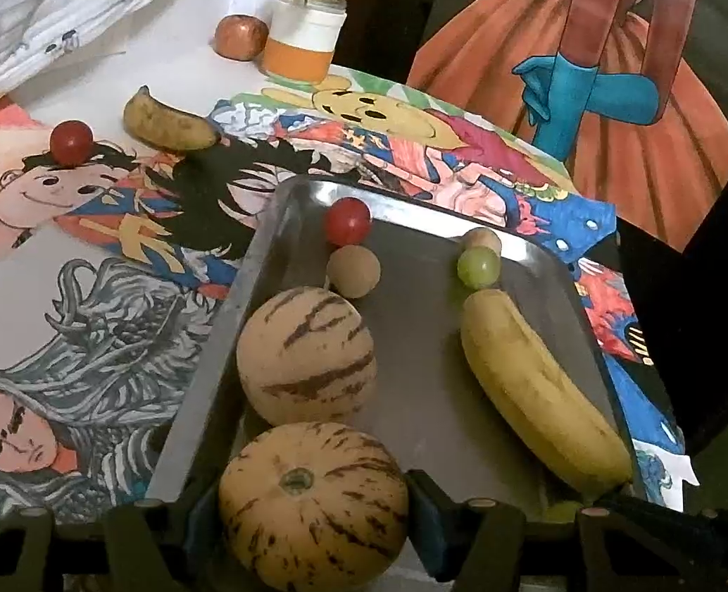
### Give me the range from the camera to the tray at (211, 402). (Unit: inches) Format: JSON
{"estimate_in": 6.9}

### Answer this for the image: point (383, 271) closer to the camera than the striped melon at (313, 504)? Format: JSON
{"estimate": false}

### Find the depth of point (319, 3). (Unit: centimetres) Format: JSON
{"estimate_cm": 51.0}

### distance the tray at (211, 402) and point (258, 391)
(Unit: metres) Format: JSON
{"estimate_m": 0.019}

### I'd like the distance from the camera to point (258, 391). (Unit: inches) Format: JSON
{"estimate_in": 6.8}

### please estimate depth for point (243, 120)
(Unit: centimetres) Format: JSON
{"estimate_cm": 42.7}

